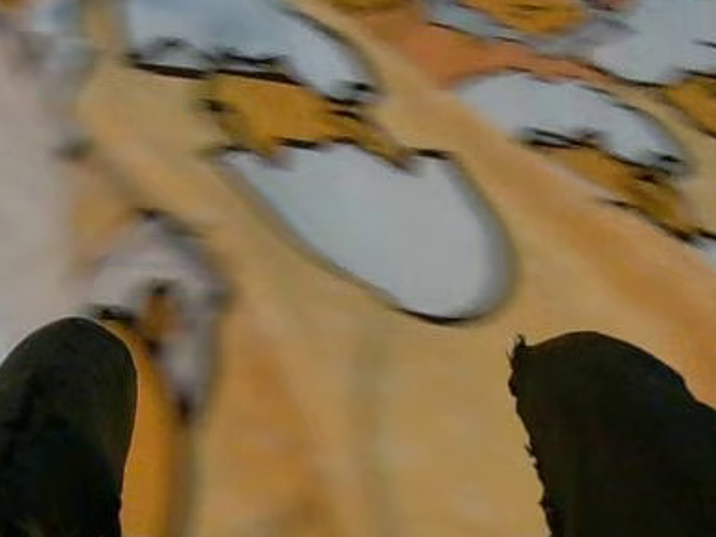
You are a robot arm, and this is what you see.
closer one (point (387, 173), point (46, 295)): Point (46, 295)
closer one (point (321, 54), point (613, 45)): Point (321, 54)
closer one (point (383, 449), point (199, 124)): Point (383, 449)
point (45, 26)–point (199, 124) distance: 8.5 cm
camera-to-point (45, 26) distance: 32.0 cm
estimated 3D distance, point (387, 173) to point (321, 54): 10.1 cm
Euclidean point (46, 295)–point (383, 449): 17.0 cm
